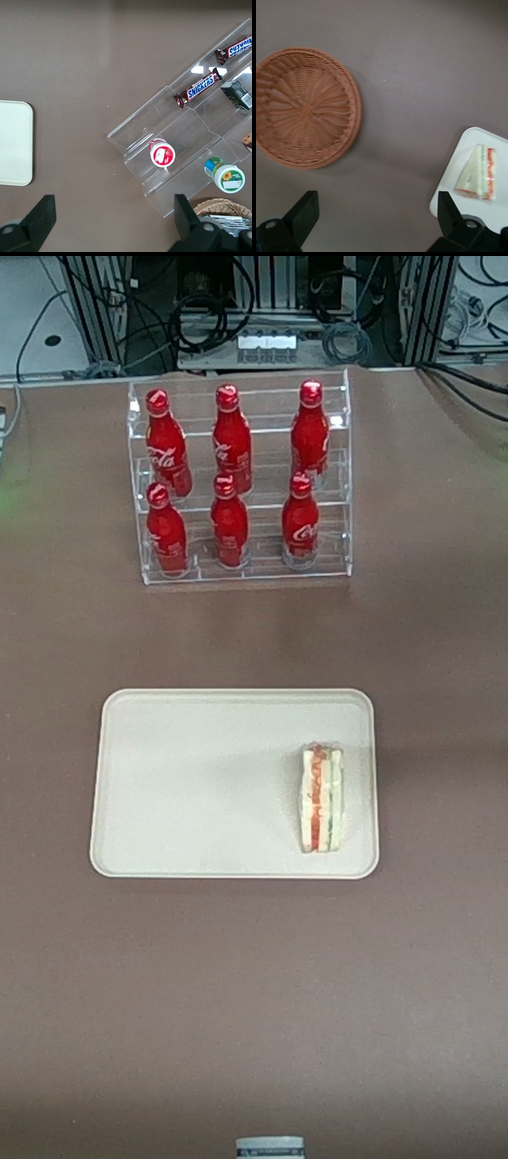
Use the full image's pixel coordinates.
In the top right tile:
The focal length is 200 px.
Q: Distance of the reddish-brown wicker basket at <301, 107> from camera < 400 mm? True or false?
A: false
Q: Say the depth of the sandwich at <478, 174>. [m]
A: 0.462 m from the camera.
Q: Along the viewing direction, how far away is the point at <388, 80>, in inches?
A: The point at <388, 80> sits about 20.9 in away.
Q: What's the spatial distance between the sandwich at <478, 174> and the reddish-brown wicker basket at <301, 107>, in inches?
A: Around 18.6 in.
